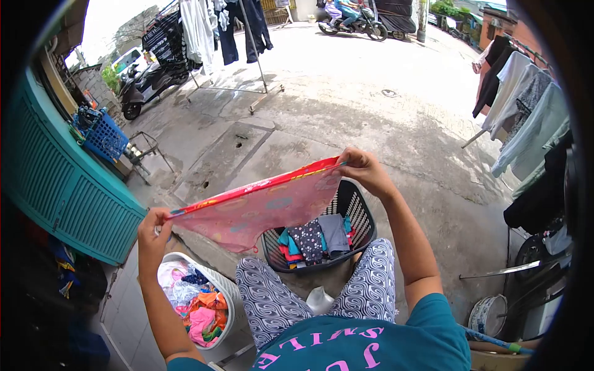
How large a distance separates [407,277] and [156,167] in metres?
1.906

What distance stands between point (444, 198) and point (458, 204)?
0.429 ft

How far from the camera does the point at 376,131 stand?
1.510m

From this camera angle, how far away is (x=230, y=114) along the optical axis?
1951mm

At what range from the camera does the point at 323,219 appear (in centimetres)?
94.4

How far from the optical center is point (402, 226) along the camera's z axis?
0.304 meters

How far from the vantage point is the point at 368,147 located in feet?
4.673

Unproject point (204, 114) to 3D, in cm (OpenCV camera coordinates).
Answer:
(-107.8, -100.2, 210.6)

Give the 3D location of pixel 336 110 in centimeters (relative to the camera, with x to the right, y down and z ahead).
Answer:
(45.9, -81.0, 170.3)

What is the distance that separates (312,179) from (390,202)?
0.149 metres

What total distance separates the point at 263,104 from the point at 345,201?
5.057 ft

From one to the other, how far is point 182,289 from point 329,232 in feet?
2.348

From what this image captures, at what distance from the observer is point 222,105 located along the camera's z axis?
2.163 meters

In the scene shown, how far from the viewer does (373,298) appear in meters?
0.435

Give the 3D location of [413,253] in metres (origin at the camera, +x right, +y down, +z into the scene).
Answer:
(0.228, 0.111, 0.285)

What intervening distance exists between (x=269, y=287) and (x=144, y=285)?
36.0cm

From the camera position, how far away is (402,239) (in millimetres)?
306

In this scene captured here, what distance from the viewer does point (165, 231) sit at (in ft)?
0.886
